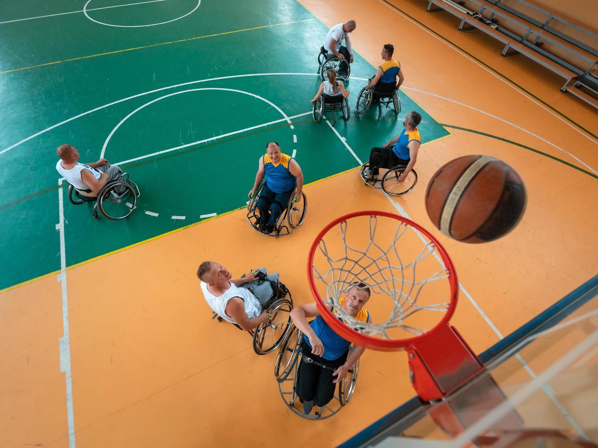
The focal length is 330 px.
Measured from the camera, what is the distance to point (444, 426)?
5.32 feet

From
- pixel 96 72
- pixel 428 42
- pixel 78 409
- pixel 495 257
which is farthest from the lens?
pixel 428 42

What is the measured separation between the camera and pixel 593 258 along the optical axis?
448 centimetres

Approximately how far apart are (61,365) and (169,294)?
1246 millimetres

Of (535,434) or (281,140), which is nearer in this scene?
(535,434)

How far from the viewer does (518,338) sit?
2.45 metres

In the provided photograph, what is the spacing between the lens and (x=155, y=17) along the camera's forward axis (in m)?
8.61

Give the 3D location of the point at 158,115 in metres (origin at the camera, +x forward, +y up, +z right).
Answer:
(6.13, 2.03, -2.61)

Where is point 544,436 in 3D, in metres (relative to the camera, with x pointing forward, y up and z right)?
(1.41, -0.92, 1.07)

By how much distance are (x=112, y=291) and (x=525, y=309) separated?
16.6 feet

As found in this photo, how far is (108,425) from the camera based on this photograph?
3.17 metres

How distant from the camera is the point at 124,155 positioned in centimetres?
546

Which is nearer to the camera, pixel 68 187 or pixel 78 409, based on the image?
pixel 78 409

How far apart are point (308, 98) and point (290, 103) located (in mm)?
403

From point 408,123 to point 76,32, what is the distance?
27.6ft

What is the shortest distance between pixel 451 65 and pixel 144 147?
23.3ft

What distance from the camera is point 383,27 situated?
347 inches

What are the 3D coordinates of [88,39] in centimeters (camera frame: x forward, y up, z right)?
(780, 439, -500)

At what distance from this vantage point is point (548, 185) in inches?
212

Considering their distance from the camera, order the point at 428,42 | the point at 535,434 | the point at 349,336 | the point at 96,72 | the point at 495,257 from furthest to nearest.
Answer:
the point at 428,42 > the point at 96,72 > the point at 495,257 > the point at 349,336 > the point at 535,434

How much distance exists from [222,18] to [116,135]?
16.5 ft

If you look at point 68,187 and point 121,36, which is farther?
point 121,36

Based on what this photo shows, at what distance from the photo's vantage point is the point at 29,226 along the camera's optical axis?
4616mm
